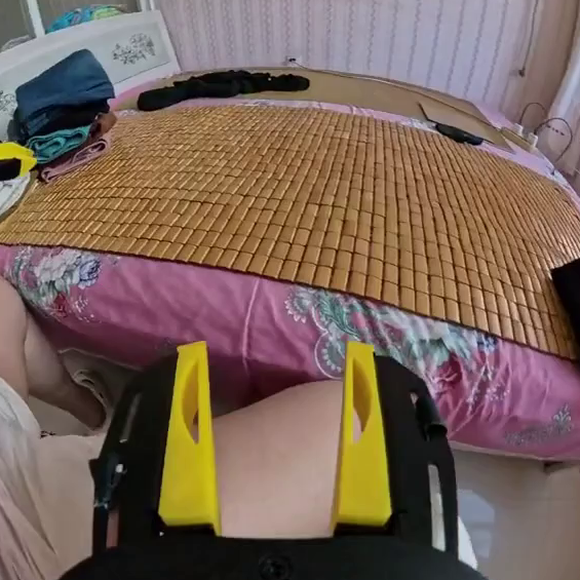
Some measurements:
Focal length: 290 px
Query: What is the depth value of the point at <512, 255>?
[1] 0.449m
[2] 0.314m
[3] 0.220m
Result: [1] 0.449m
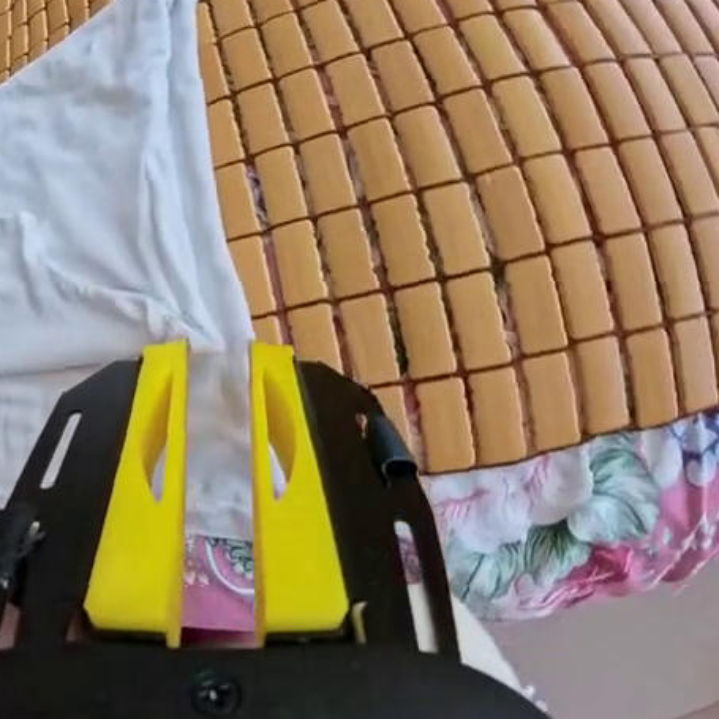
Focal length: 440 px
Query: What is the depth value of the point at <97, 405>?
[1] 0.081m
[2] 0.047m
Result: [1] 0.081m
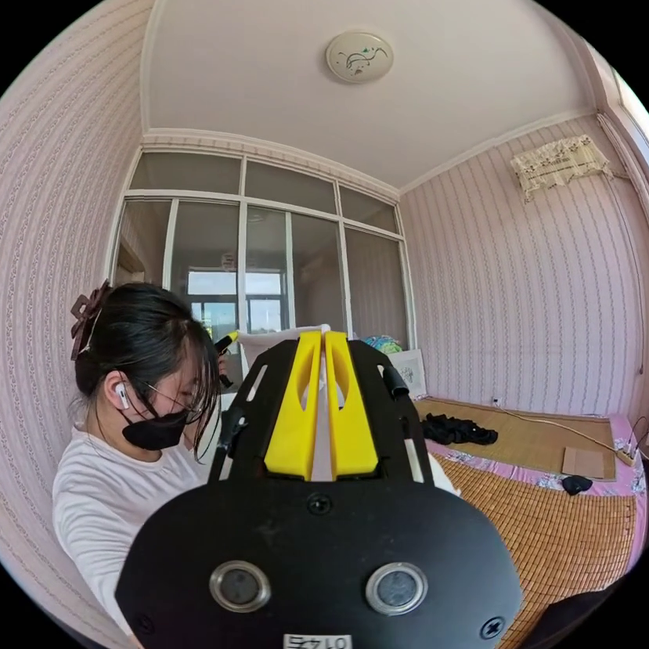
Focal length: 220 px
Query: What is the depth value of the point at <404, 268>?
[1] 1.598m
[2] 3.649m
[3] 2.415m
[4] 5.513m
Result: [3] 2.415m
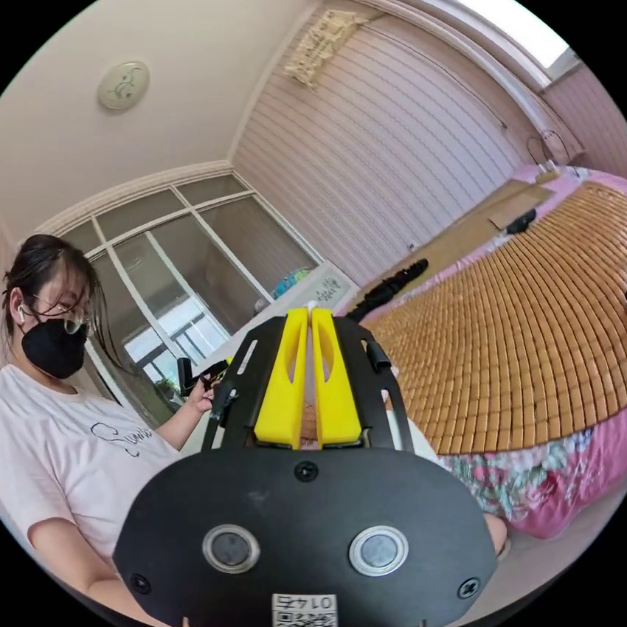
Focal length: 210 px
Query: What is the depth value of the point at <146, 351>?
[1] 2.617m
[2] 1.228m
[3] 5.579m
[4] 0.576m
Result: [2] 1.228m
